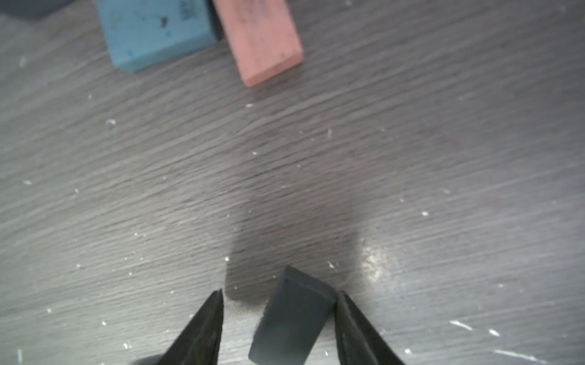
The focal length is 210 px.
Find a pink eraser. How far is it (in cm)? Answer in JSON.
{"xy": [263, 41], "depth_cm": 7.5}
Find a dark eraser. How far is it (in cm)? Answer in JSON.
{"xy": [294, 316], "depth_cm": 8.3}
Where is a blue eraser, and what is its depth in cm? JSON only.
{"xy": [154, 31], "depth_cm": 7.9}
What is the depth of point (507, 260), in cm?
8.3
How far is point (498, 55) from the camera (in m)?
0.075
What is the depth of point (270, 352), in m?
0.086
